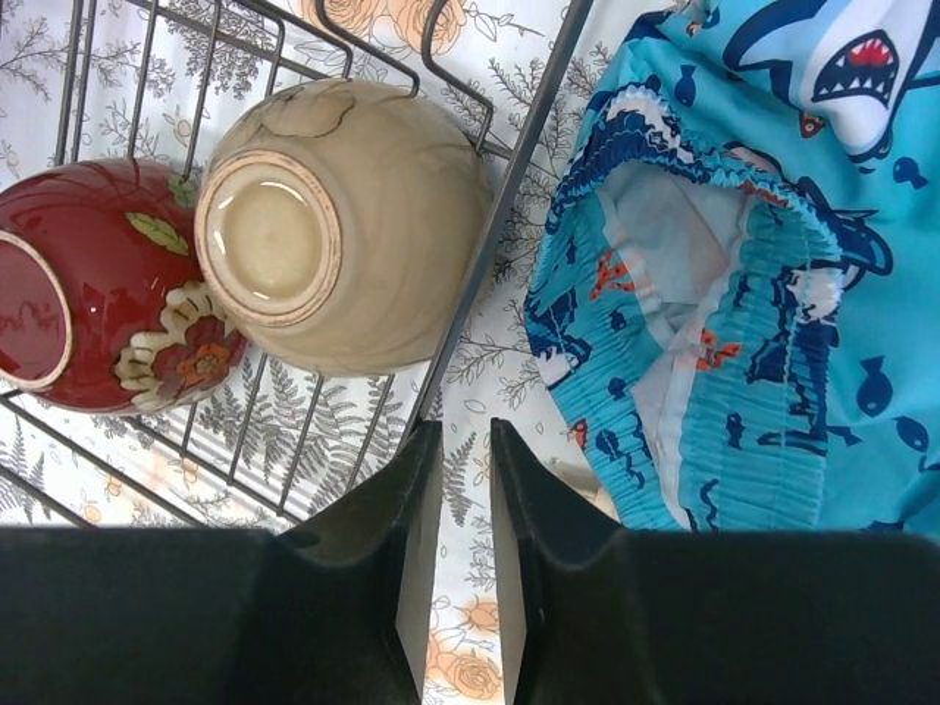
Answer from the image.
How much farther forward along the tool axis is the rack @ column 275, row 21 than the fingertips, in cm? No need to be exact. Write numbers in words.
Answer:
nineteen centimetres
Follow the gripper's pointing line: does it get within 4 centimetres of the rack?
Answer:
no
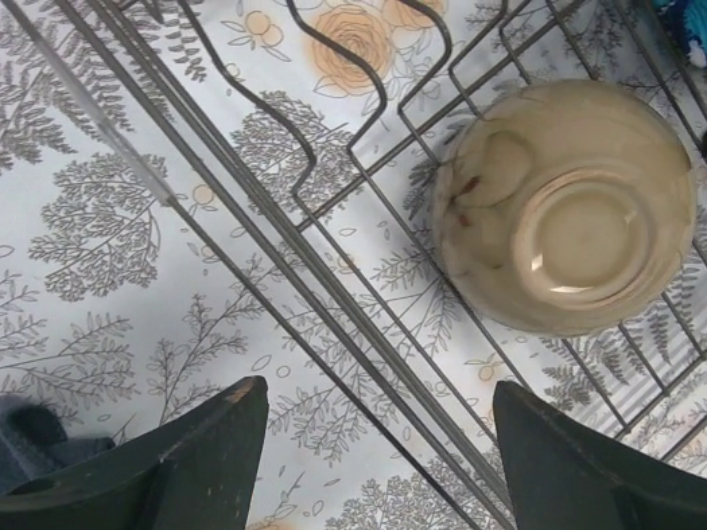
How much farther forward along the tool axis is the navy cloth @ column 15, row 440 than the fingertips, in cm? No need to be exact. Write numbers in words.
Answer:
two centimetres
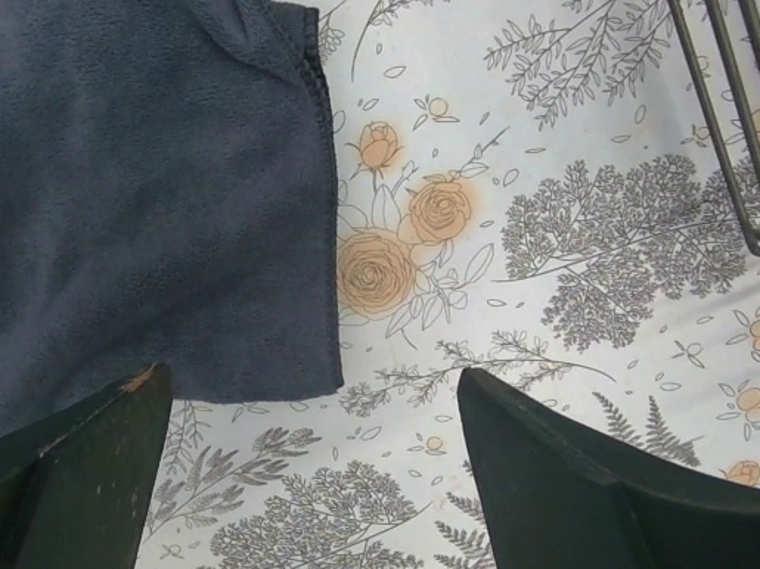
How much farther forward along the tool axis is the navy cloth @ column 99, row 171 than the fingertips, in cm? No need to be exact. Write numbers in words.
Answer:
eleven centimetres
